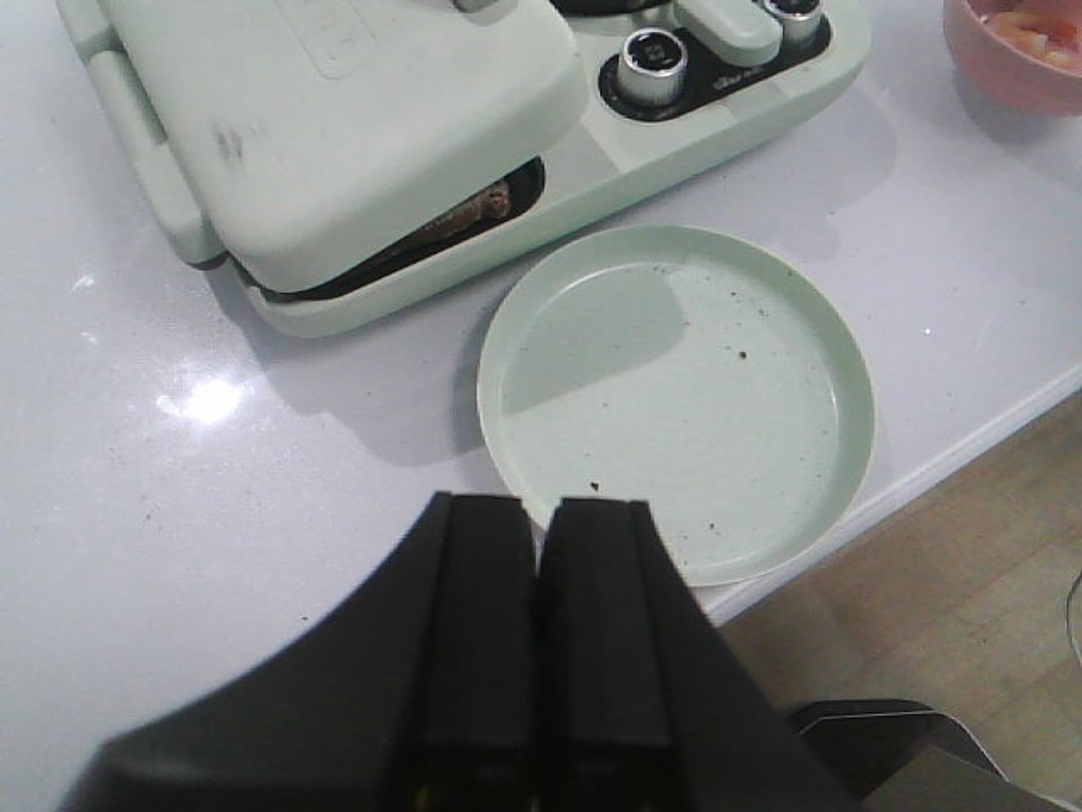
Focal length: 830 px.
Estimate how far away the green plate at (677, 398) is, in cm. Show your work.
True size ≈ 18.7 cm
Edge pixels: (490, 321), (867, 474)
Size in the image = √((867 − 490)² + (474 − 321)²) = 407 px
Depth = focal length × true size / size in the image = 830 × 18.7 / 407 = 38.1 cm
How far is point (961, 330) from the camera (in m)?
0.428
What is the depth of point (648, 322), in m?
0.420
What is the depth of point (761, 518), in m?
0.376
